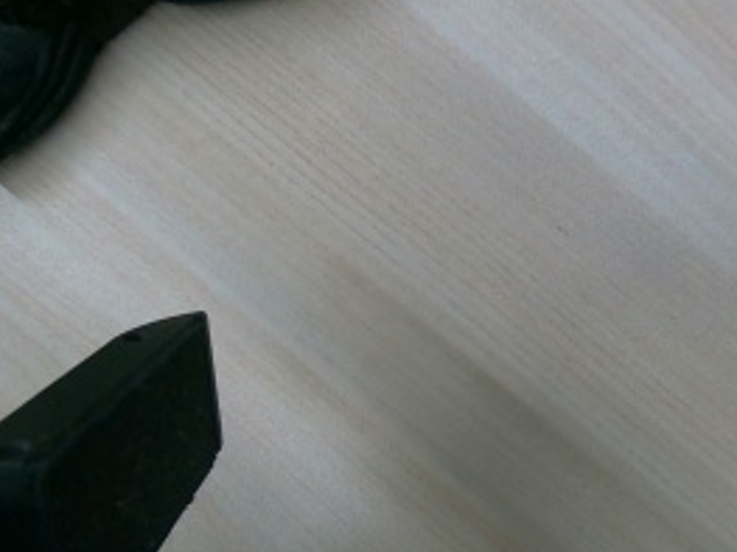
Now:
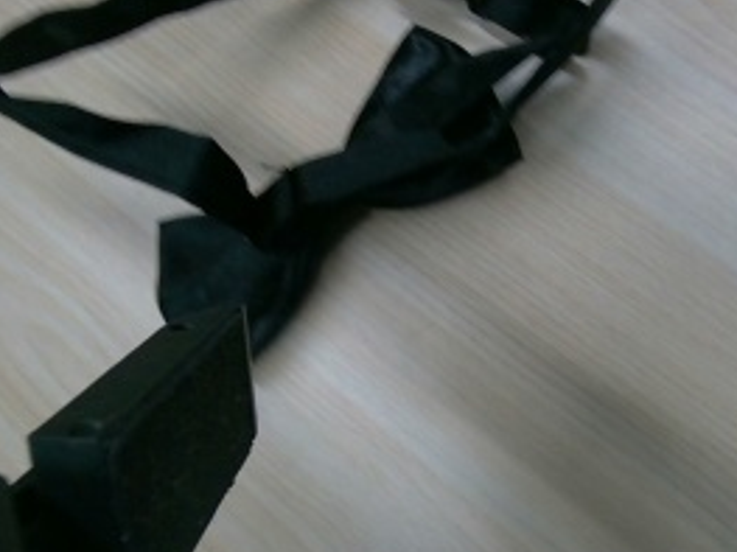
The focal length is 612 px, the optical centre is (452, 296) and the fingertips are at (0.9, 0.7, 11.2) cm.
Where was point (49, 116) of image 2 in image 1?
out of view
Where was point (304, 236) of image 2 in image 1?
[63, 14]
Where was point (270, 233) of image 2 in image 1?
out of view
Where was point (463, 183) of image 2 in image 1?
out of view
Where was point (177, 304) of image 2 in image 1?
out of view
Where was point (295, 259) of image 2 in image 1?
[52, 41]
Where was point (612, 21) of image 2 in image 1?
out of view
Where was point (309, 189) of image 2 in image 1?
out of view
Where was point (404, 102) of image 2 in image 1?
out of view
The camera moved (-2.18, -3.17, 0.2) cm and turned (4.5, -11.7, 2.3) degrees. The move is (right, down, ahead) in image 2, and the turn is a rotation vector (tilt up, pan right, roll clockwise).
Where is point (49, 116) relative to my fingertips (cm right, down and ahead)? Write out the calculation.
Match in image 1: out of view, so can't triangulate
Depth by eye: about 13.1 cm
Right of the camera: about -8.8 cm
Down from the camera: about -3.9 cm
Offset = (right, down, depth) - fingertips = (-8.8, -3.9, 13.1) - (0.9, 0.7, 11.2) = (-9.7, -4.6, 1.9) cm
Between the fingers? no
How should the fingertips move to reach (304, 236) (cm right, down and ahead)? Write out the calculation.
Match in image 1: (63, 14)
Lens distortion: small
With the camera's turn undone = (63, 14) rotated by (-4.5, 11.7, -2.3) degrees = (220, 106)
Parallax in y = 106 - 236 = -130 px
Pixels from centre = 106 - 296 = -190 px
Depth = (focal length * move down - pixels from centre * move ahead) / parallax = (612 * (-3.17) - (-190) * 0.2) / (-130) = (-1940.04 - (-38)) / (-130) = -1902.04 / (-130) = 14.6 cm
Right of the camera = (x - centre x) * depth / focal length = (304 - 452) * 14.6 / 612 = -3.5 cm
Down from the camera = (y - centre y) * depth / focal length = (236 - 296) * 14.6 / 612 = -1.4 cm
Offset = (right, down, depth) - fingertips = (-3.5, -1.4, 14.6) - (0.9, 0.7, 11.2) = (-4.4, -2.1, 3.4) cm
Between the fingers? no
